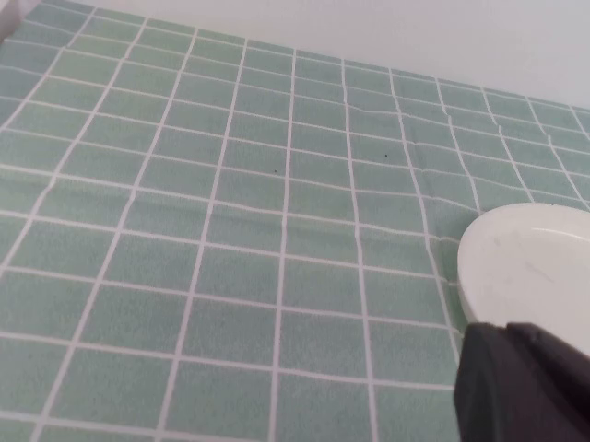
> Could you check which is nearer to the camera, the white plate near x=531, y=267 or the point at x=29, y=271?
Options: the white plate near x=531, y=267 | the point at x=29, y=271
the point at x=29, y=271
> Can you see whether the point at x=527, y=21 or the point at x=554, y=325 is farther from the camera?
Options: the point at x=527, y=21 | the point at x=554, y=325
the point at x=527, y=21
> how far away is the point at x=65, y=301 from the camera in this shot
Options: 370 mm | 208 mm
370 mm
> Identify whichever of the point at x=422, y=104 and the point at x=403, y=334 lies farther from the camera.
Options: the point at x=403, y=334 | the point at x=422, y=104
the point at x=422, y=104
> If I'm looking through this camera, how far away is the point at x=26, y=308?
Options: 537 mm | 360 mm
360 mm
